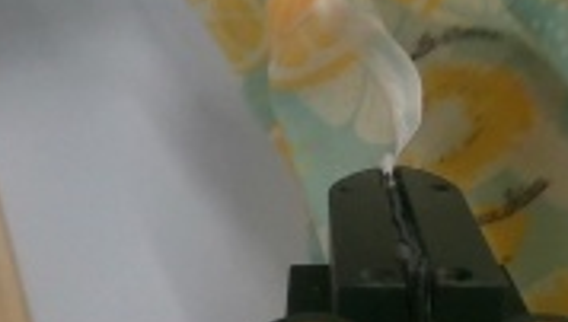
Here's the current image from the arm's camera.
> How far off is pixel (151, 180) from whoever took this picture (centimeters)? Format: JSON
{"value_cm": 27.3}
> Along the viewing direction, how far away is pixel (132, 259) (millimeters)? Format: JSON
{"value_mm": 249}
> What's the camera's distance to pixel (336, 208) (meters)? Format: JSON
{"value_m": 0.102}
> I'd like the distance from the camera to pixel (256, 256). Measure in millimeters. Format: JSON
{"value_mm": 242}
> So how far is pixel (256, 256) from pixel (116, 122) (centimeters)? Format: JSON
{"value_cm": 9.6}
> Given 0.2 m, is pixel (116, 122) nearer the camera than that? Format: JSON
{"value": false}
